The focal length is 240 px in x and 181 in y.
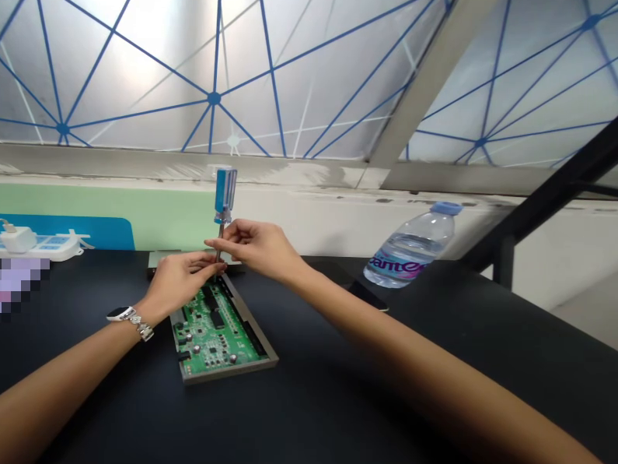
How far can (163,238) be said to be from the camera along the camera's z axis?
1.383 ft

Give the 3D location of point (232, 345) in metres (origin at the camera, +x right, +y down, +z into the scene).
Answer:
(-0.085, 0.179, 0.276)

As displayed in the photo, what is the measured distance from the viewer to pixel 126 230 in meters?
0.392

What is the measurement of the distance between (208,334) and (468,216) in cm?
59.2

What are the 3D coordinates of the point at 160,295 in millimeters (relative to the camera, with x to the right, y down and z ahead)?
(-161, 98, 239)

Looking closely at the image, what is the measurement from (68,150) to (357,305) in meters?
0.555

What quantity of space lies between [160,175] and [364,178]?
0.413 m

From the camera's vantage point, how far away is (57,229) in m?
0.335

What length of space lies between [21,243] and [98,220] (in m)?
0.135

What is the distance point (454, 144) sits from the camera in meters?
0.693

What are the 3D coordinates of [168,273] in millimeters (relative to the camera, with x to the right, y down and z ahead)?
(-162, 66, 260)

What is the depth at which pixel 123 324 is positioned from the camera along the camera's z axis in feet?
0.632

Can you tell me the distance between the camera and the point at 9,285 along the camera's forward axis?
229 mm

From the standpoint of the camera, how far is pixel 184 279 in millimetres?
269

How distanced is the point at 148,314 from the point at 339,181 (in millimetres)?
490

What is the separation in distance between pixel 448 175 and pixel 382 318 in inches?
22.68

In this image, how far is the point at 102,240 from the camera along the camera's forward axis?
384 millimetres

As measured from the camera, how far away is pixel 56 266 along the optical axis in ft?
1.009
